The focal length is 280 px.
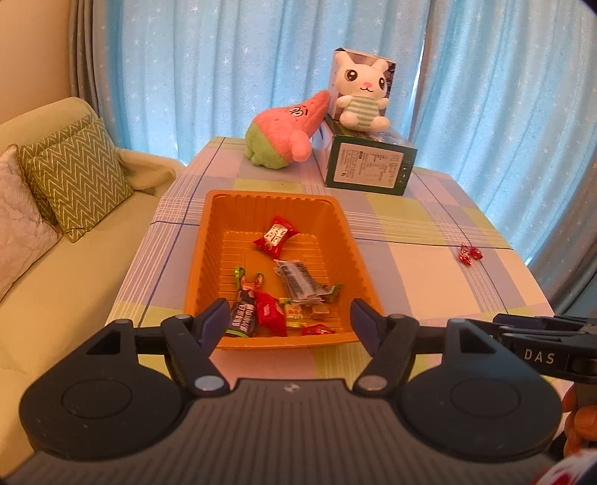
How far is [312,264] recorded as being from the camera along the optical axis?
1.423ft

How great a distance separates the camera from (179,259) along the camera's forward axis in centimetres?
39.8

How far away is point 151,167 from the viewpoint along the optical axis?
3.389 feet

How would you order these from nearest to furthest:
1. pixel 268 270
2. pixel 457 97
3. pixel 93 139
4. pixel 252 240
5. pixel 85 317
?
pixel 268 270, pixel 252 240, pixel 85 317, pixel 457 97, pixel 93 139

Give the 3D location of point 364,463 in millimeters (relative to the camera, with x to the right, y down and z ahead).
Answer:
(13, 41, 36)

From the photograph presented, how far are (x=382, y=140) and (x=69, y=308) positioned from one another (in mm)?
966

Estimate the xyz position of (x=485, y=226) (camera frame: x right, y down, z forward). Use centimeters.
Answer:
(51.0, -2.5, 60.8)

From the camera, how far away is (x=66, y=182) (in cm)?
75.9

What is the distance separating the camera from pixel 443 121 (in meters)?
0.813

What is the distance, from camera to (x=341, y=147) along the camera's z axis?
22.53 inches

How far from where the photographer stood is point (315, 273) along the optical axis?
41.9 centimetres

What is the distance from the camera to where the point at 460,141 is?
80.4 cm

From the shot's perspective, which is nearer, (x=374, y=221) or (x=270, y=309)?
(x=270, y=309)

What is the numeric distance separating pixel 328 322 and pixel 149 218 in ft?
2.893

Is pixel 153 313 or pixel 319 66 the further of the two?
pixel 319 66

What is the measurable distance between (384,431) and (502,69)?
1.074 meters

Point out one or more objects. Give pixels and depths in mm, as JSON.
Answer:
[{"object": "orange tray", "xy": [338, 214], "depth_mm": 437}]

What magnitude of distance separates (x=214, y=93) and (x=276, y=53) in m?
0.281
